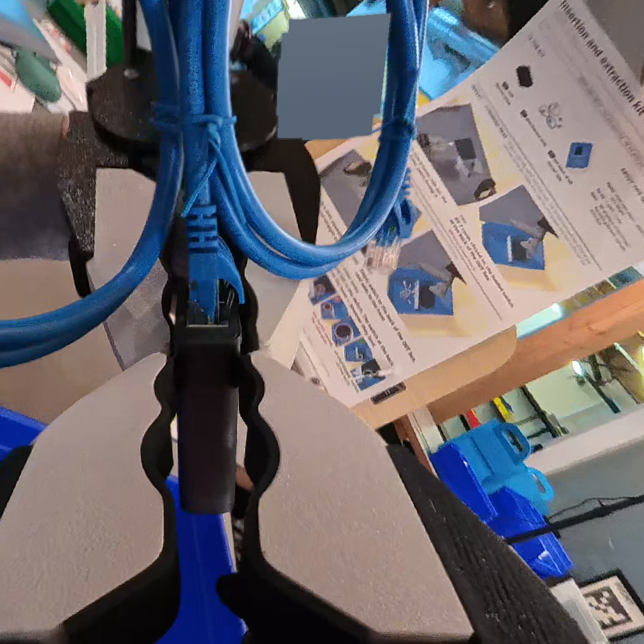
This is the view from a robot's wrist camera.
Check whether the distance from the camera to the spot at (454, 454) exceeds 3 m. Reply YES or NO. NO
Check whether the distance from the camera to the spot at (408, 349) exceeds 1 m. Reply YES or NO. NO
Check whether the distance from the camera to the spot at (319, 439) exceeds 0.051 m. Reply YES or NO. YES
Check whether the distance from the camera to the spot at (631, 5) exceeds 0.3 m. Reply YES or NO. YES
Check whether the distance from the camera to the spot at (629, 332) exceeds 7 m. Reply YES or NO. NO
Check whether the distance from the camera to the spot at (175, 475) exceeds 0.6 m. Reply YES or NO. NO
